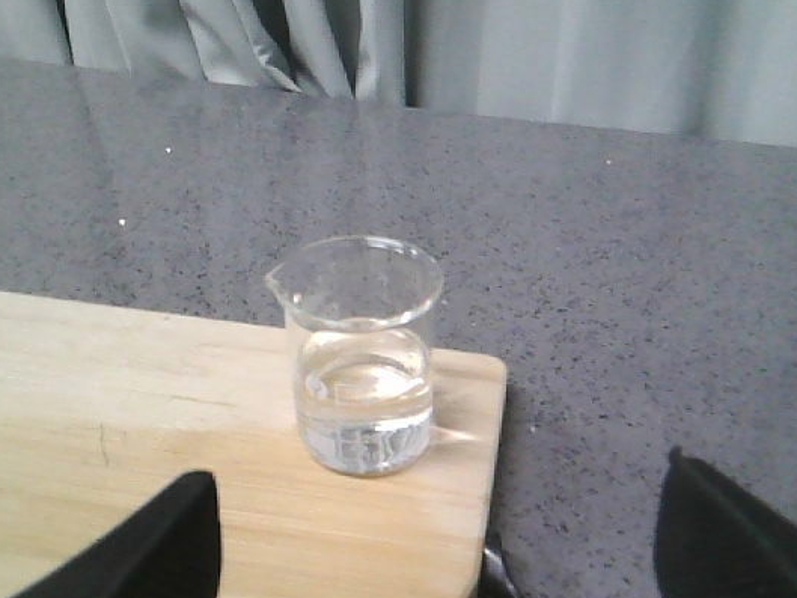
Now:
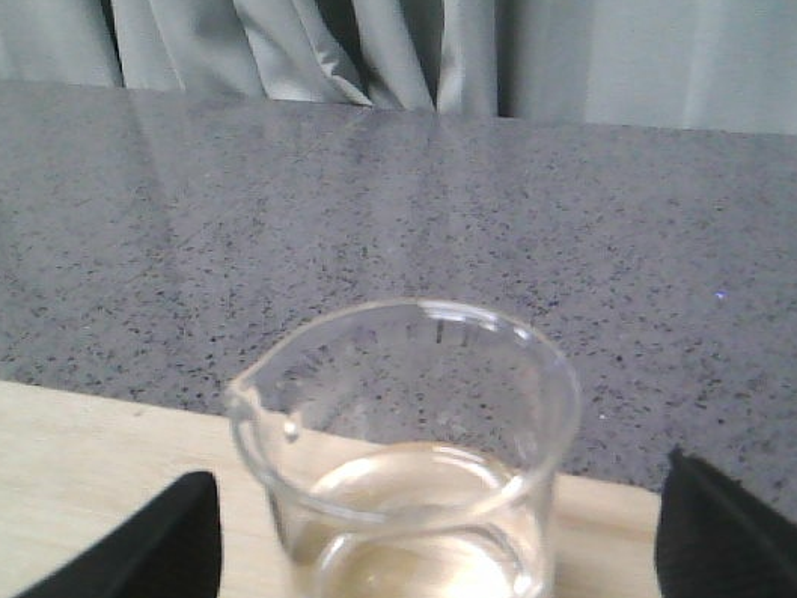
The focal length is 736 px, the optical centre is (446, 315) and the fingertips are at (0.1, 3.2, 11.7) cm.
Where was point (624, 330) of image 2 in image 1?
[492, 270]
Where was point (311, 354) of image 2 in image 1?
[303, 266]
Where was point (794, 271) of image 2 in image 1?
[610, 232]
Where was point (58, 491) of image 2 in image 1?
[125, 363]
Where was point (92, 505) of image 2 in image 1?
[150, 369]
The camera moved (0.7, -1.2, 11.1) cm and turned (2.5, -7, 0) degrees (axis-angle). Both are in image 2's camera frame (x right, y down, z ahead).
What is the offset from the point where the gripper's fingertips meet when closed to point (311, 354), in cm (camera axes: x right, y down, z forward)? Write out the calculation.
Same point in image 1: (303, 266)
Lens distortion: small
With the camera's turn undone = (303, 266) rotated by (-2.5, 7, 0) degrees = (395, 299)
Disparity in x = 395 − 311 = 84 px
Pixels from centre = 395 − 446 = -51 px
Depth = (focal length × move right − pixels from centre × move ahead) / disparity = (736 × 0.7 − (-51) × 11.1) / 84 = (515.2 − (-566.1)) / 84 = 1081.3 / 84 = 12.9 cm
Right of the camera = (x − centre x) × depth / focal length = (311 − 446) × 12.9 / 736 = -2.4 cm
Down from the camera = (y − centre y) × depth / focal length = (354 − 315) × 12.9 / 736 = 0.7 cm
Offset = (right, down, depth) − fingertips = (-2.4, 0.7, 12.9) − (0.1, 3.2, 11.7) = (-2.5, -2.5, 1.2) cm
Between the fingers? no
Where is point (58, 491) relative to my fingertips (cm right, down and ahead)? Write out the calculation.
Same point in image 1: (125, 363)
Lens distortion: small
With the camera's turn undone = (125, 363) rotated by (-2.5, 7, 0) degrees = (226, 393)
Disparity in x = 226 − 58 = 168 px
Pixels from centre = 226 − 446 = -220 px
Depth = (focal length × move right − pixels from centre × move ahead) / disparity = (736 × 0.7 − (-220) × 11.1) / 168 = (515.2 − (-2442)) / 168 = 2957.2 / 168 = 17.6 cm
Right of the camera = (x − centre x) × depth / focal length = (58 − 446) × 17.6 / 736 = -9.3 cm
Down from the camera = (y − centre y) × depth / focal length = (491 − 315) × 17.6 / 736 = 4.2 cm
Offset = (right, down, depth) − fingertips = (-9.3, 4.2, 17.6) − (0.1, 3.2, 11.7) = (-9.4, 1.0, 5.9) cm
Between the fingers? no
